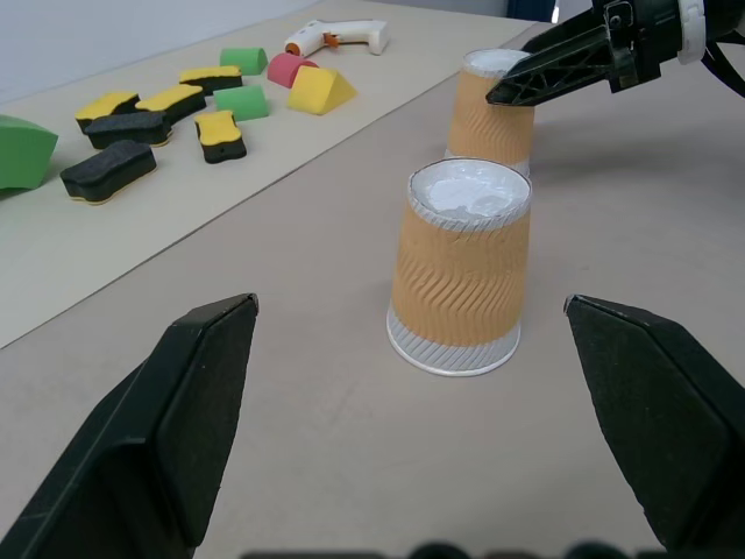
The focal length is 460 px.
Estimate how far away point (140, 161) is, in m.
0.37
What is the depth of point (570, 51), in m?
0.27
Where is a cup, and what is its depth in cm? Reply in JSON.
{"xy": [459, 280], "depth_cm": 18.7}
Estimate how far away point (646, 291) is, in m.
0.26
